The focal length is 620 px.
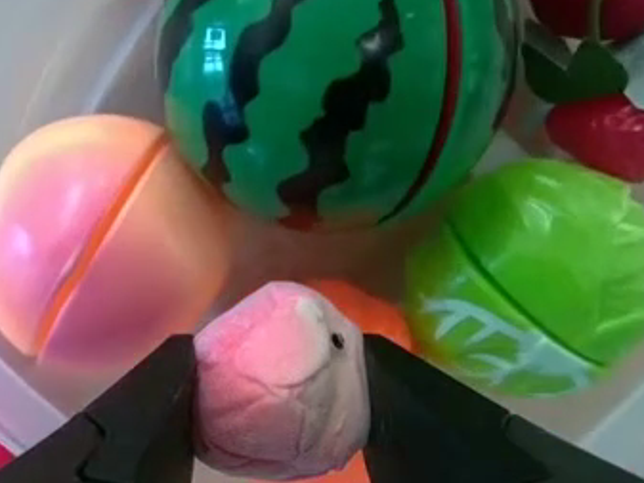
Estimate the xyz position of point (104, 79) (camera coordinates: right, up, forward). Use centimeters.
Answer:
(-5.3, 3.9, 14.5)

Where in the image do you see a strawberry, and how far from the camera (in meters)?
[625,102], 0.127 meters

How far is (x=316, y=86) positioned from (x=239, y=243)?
0.068 metres

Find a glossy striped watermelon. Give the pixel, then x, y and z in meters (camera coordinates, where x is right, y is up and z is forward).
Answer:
(337,58), at (0.002, 0.027, 0.093)

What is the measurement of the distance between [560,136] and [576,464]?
84 mm

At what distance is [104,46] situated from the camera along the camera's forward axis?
143 mm

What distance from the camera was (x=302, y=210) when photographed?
0.347 ft

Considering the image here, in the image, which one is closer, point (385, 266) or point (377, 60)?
point (377, 60)

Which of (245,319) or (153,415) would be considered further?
(245,319)

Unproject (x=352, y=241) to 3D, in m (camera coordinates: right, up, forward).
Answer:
(0.007, 0.000, 0.159)

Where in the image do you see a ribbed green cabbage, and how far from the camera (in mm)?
(539, 273), 121 mm

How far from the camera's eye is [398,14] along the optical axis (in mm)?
93

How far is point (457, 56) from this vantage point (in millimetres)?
97

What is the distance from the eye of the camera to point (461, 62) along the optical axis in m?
0.098

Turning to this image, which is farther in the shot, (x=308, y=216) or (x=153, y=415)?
(x=308, y=216)

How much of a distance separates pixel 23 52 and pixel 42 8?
0.011 m

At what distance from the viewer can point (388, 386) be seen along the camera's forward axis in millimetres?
89

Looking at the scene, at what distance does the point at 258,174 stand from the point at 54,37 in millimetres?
77

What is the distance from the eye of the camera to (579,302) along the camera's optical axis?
12.1 centimetres

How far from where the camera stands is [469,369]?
0.134 metres
